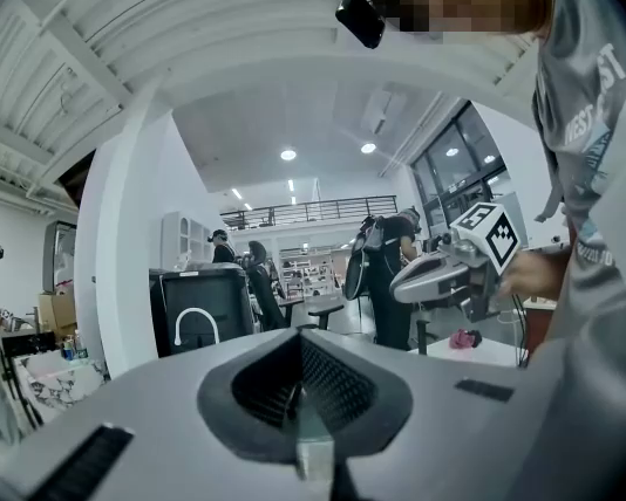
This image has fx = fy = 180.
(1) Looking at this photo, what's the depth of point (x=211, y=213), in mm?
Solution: 3555 millimeters
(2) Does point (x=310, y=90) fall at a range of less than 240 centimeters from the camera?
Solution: no
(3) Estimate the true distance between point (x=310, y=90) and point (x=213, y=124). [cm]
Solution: 277.8 centimeters
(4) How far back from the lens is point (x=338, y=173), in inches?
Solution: 265.1 inches
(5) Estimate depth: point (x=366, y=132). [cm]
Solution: 492.0 centimeters
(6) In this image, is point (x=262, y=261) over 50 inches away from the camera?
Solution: no
